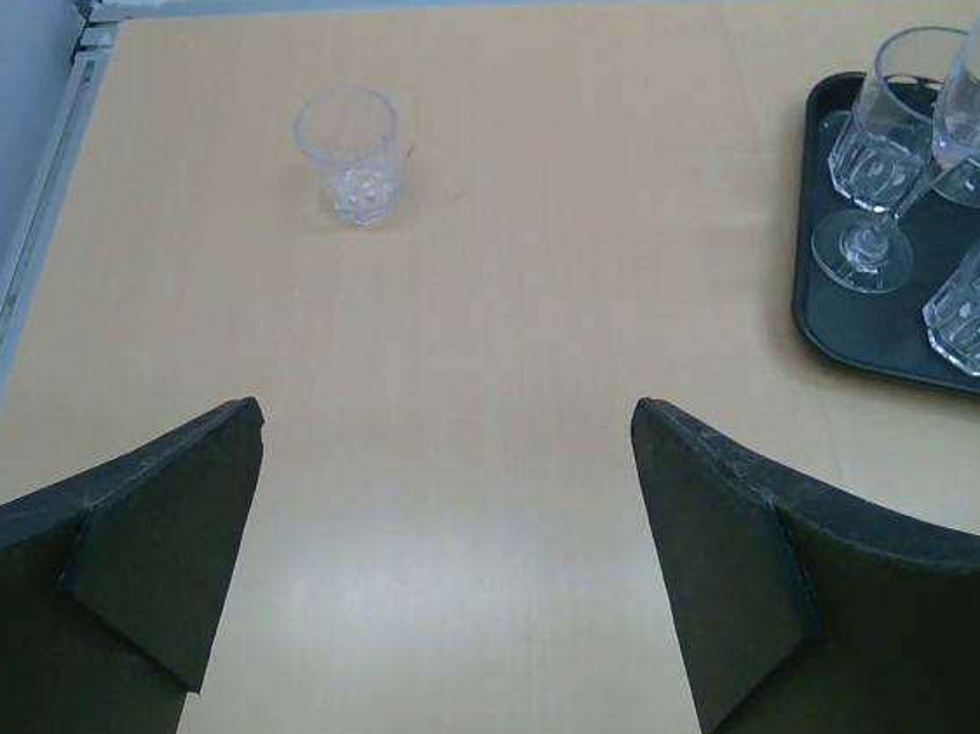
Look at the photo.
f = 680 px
1. If a sheet slid horizontally across the camera's lens and covered the small tumbler at pixel (347, 128) before the short tumbler at pixel (975, 318), which side did it come in from, left or right?
Left.
2. If this photo were mirrored horizontally, would the short tumbler at pixel (975, 318) appear to the left or right of the small tumbler at pixel (347, 128)?
Left.
3. Relative to the black tray at pixel (871, 332), is steering to the right a move away from or toward it?
Toward.
